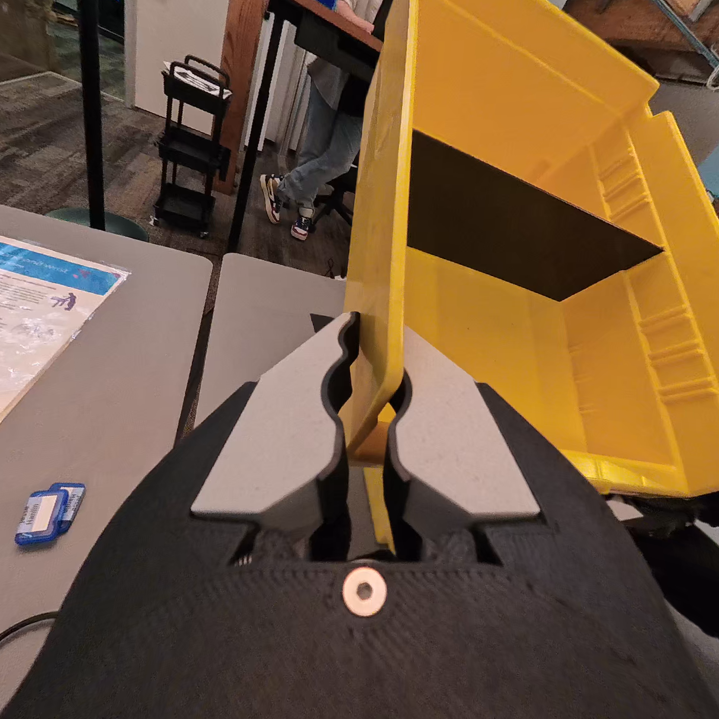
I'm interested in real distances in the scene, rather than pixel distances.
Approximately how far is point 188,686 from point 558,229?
252mm

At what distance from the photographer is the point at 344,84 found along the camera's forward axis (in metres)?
1.90

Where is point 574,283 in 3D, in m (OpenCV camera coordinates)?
(0.157, -0.056, 0.249)

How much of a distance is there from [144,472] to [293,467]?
0.990 feet

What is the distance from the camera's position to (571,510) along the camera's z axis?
6.4 cm

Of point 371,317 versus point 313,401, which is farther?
point 371,317

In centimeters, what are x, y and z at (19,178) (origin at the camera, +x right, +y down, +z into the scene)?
(-162.1, -86.7, 167.5)

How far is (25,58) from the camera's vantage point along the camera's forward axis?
258.8 cm

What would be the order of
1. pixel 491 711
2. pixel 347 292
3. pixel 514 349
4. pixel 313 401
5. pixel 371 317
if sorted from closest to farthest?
1. pixel 491 711
2. pixel 313 401
3. pixel 371 317
4. pixel 347 292
5. pixel 514 349

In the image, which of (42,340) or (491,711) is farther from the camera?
(42,340)

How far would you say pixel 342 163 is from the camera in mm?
2188

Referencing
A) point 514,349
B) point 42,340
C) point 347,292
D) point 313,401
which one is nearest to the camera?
point 313,401

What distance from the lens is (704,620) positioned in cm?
31.7

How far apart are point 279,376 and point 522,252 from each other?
20.1 centimetres

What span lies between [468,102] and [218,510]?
31.0 centimetres

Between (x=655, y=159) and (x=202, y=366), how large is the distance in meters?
0.47

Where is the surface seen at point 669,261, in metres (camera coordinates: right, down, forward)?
(0.195, -0.062, 0.213)

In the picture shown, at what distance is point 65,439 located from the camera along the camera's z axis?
11.96 inches

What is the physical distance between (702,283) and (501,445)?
0.22 m

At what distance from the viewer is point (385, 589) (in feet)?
0.17

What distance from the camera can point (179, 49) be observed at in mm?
2922

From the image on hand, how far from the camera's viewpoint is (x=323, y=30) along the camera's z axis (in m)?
1.23
